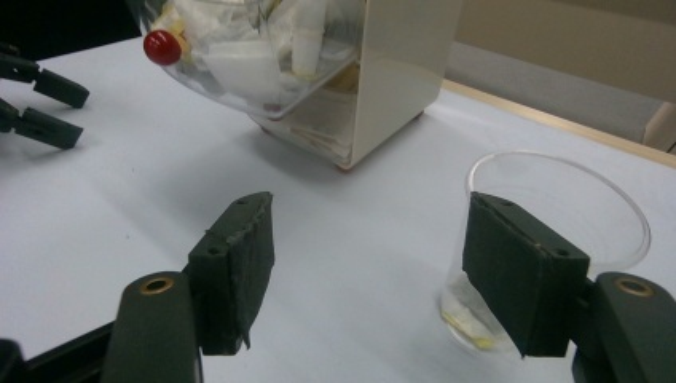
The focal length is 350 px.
Question: Please report the distance between the lens and the surface at (383, 40). Roughly is fine. Write numbers in words.
Answer: Twenty-two centimetres.

Question: The surface at (314, 45) — depth? Roughly is fine. Write numbers in words.
Answer: Eighteen centimetres.

Question: What's the distance to the surface at (23, 91) from the camera position? Roughly is fine. Write numbers in words.
Answer: Thirty-seven centimetres.

Question: depth from camera for the surface at (211, 294)
Roughly is fine. Write numbers in words.
Answer: Seven centimetres.

Question: From the camera's point of view, which is nearer: the surface at (155, 134) or the surface at (589, 189)?
Answer: The surface at (589, 189).

